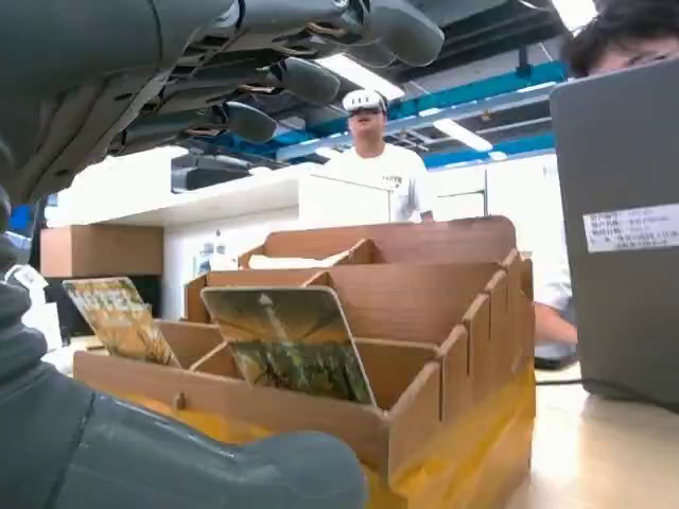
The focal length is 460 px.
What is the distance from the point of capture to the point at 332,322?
132 mm

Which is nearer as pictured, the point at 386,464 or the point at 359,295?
the point at 386,464

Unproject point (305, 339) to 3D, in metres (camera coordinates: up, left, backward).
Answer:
(-0.027, 0.011, -0.142)

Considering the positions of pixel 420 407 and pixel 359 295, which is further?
pixel 359 295

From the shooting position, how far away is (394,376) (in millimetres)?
160

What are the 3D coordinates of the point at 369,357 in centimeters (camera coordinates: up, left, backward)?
(-3.7, -1.1, -16.4)

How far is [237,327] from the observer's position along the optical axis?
15.7cm

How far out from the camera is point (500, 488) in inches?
7.63

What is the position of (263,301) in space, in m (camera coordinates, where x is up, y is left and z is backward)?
(-0.015, 0.024, -0.144)

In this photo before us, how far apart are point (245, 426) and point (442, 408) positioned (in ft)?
0.23

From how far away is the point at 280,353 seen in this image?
151mm

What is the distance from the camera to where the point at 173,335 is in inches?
8.73

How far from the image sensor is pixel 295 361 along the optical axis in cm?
14.9

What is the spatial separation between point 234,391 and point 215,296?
0.04m

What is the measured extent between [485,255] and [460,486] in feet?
0.42

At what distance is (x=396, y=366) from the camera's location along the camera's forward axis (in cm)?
15.9

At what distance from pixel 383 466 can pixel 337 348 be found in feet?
0.11

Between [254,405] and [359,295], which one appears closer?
[254,405]

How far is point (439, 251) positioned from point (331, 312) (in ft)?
0.48

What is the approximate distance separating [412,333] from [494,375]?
0.06 metres

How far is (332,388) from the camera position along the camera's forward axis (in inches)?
5.71
